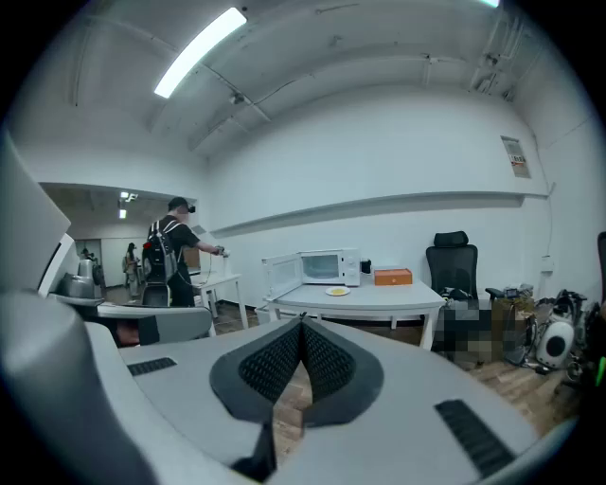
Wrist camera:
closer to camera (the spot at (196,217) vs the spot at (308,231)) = the spot at (308,231)
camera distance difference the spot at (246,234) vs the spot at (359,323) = 67 cm
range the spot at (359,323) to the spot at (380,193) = 156 cm
